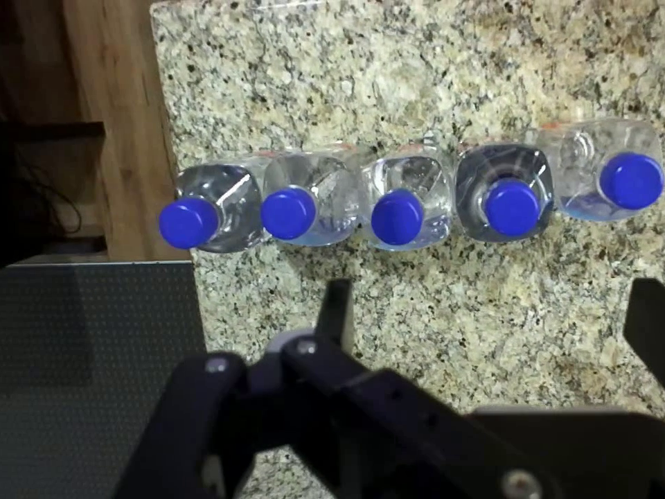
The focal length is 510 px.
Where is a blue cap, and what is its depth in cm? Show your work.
Pixel: (631, 179)
Endpoints: (604, 166), (660, 194)
Apparent span = √((660 − 604)² + (194 − 166)²) = 63 px
True span ≈ 3.3 cm
Distance from the camera = focal length × true span / apparent span = 510 × 3.3 / 63 = 26.7 cm
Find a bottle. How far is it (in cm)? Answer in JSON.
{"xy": [406, 182], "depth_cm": 32.6}
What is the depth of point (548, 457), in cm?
8.5
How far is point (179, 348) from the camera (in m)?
1.534
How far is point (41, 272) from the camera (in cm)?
151.8
